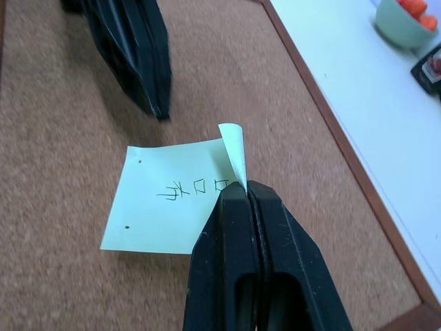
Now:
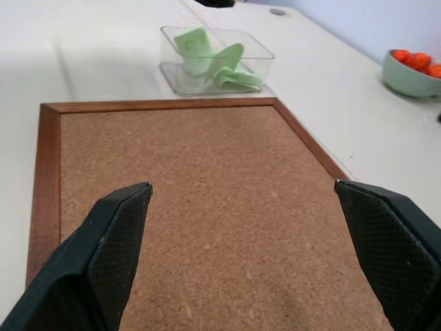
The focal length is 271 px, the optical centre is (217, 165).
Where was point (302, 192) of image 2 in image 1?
[272, 85]
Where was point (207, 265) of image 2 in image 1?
hidden
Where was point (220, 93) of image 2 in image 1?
out of view
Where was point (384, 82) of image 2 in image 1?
[375, 23]
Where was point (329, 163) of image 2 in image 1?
[303, 70]
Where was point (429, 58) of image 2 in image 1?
[425, 7]
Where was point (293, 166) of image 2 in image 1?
[269, 62]
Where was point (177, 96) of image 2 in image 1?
out of view
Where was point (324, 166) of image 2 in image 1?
[299, 71]
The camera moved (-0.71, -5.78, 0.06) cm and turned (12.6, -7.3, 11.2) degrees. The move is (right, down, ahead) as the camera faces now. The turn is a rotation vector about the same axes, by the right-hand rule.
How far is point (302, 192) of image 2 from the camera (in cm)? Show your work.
Same point in image 1: (272, 85)
Lens distortion: small
With the camera's turn undone = (272, 85) rotated by (-12.6, 7.3, -11.2) degrees = (295, 133)
Disparity in y = 133 - 192 = -59 px
Pixels from centre = 133 - 165 = -32 px
Depth = (focal length × move down - pixels from centre × move ahead) / disparity = (271 × (-5.78) - (-32) × 0.06) / (-59) = (-1566.38 - (-1.92)) / (-59) = -1564.46 / (-59) = 26.5 cm
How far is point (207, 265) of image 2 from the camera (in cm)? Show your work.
Same point in image 1: hidden, so can't triangulate
Estimated depth ≈ 19.0 cm
